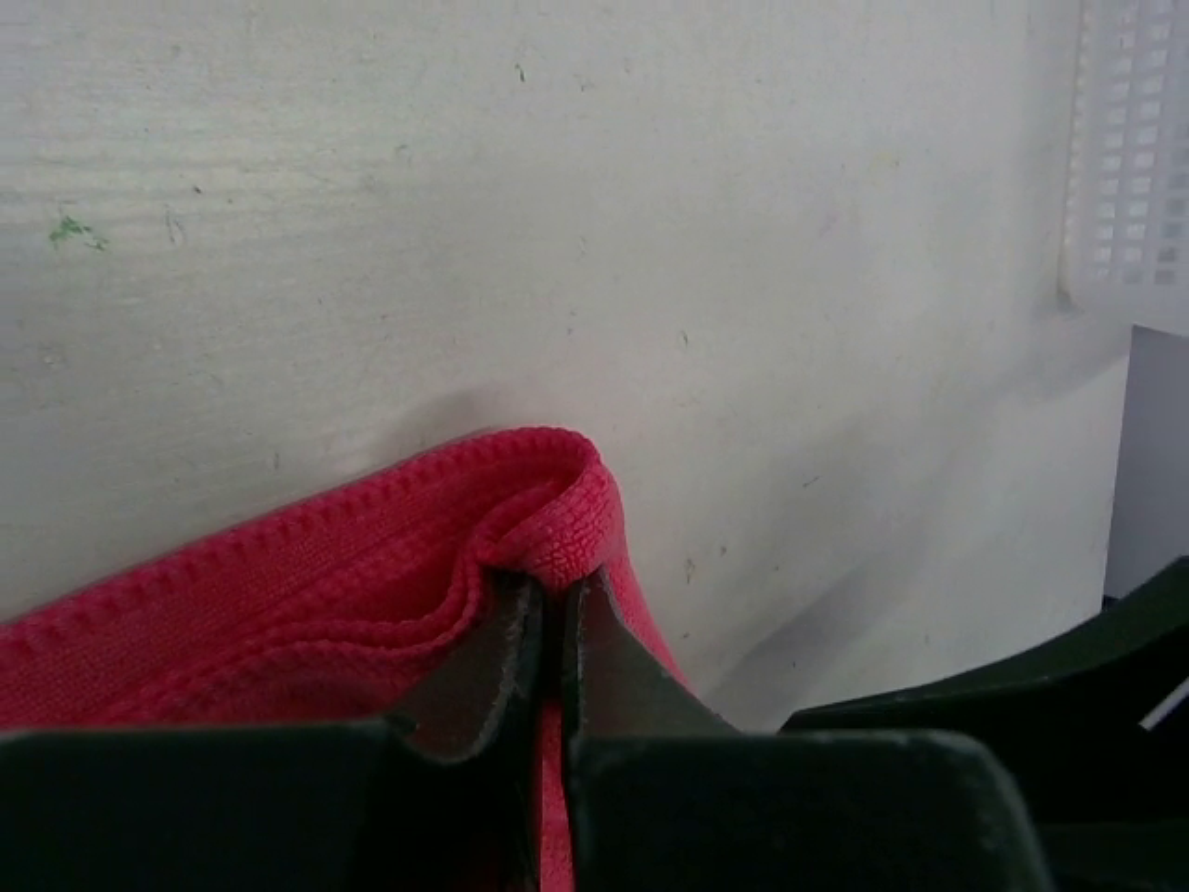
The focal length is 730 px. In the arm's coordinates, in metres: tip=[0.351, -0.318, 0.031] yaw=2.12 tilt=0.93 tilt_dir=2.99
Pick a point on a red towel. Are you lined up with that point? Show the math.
Red towel: at (316, 608)
Going straight down, the gripper lands at: (513, 549)
Error right in the picture ≈ -0.047 m
Error up in the picture ≈ 0.000 m
Picture right, in the arm's axes = (cos(yaw), sin(yaw)) = (cos(2.12), sin(2.12)) = (-0.522, 0.853)
Picture up, in the arm's axes = (-sin(yaw), cos(yaw)) = (-0.853, -0.522)
Move = error right · picture right + error up · picture up = -0.047 · (-0.522, 0.853) + 0.000 · (-0.853, -0.522) = (0.025, -0.040) m
Goal = tip + move = (0.351, -0.318) + (0.025, -0.040) = (0.376, -0.358) m
Length of the move = √(0.025² + (-0.040)²) = 0.047 m
Lined up (within 0.02 m)? 0.047 ≥ 0.02, so no
